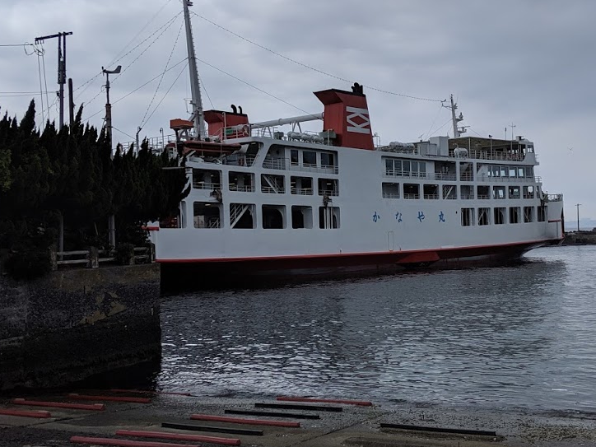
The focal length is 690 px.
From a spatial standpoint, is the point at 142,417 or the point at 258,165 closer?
the point at 142,417

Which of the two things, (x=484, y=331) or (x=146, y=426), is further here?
(x=484, y=331)

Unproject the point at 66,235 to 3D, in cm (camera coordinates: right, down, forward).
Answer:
(-576, 32, 1776)

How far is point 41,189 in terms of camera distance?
51.9 feet

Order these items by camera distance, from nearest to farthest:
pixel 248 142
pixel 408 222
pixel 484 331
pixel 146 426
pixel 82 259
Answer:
1. pixel 146 426
2. pixel 82 259
3. pixel 484 331
4. pixel 248 142
5. pixel 408 222

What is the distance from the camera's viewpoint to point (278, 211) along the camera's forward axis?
39.0 metres

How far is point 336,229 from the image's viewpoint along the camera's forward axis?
4047 cm

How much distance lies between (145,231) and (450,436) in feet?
45.0

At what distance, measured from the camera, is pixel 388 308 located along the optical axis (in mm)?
27580

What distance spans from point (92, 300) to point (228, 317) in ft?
32.1

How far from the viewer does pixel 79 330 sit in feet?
50.6

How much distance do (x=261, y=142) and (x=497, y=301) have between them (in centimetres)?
1501

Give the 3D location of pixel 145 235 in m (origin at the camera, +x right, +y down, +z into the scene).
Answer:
(-4.35, 0.36, 20.22)

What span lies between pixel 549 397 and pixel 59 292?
402 inches

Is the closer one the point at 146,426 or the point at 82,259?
the point at 146,426

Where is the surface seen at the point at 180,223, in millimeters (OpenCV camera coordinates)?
(-5520, 14, 33370)

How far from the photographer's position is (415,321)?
78.0 ft

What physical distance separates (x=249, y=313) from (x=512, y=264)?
33368mm

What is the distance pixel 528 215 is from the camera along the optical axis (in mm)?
56695

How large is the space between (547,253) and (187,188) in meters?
52.6

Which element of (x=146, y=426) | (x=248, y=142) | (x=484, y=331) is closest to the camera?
(x=146, y=426)

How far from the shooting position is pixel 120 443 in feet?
26.2

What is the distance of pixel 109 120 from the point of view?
31.9 meters
